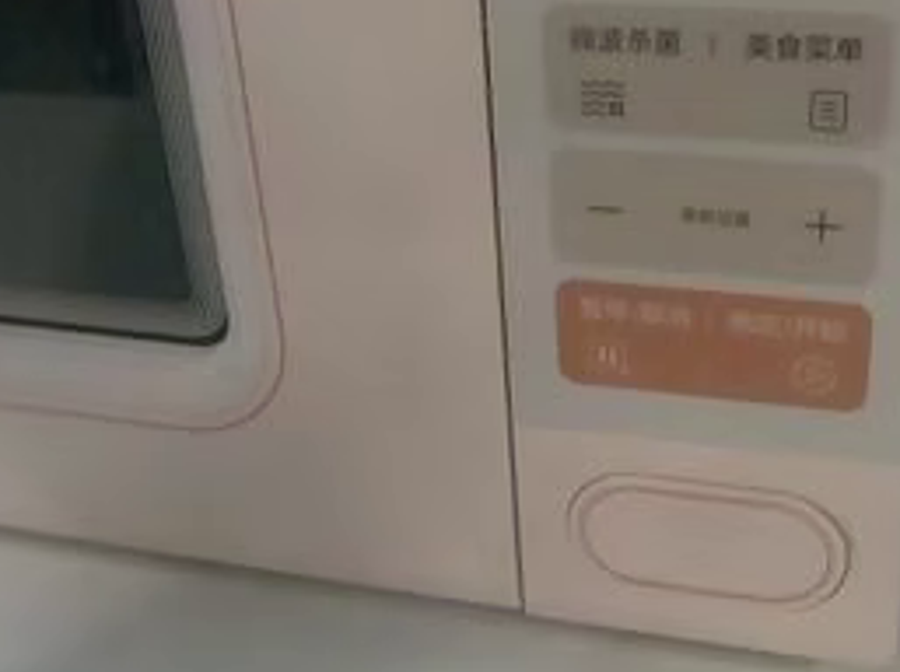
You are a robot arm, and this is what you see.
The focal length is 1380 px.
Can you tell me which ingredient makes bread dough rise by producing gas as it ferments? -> Yeast
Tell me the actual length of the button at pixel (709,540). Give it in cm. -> About 5.7 centimeters.
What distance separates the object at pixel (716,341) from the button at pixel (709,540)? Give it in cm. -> Estimated: 4.7 centimeters.
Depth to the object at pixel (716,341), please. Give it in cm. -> Approximately 25.6 centimeters.
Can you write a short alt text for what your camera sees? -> Close-up of the lower front of a microwave, with part of its door window and its control panel.
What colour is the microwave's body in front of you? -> The microwave's body is pale pink.
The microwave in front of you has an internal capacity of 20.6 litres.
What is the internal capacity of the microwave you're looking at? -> 20.6 litres
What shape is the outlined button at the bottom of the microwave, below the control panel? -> An elongated oval
